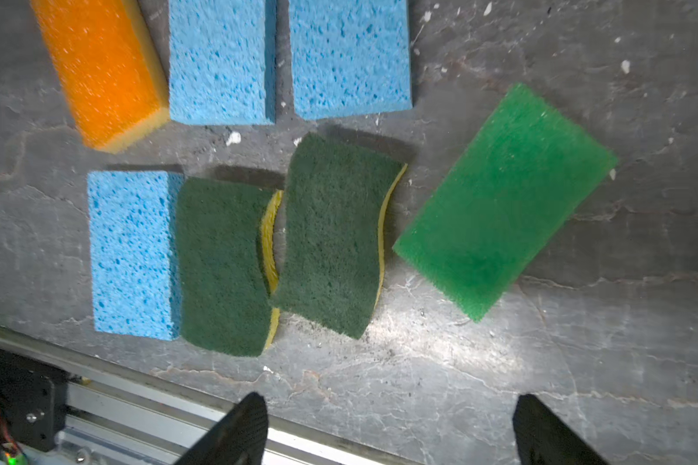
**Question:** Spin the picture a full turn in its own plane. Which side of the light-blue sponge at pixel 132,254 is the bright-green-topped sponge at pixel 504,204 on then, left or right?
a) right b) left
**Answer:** a

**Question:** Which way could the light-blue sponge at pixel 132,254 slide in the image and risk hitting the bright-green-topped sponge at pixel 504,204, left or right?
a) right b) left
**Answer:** a

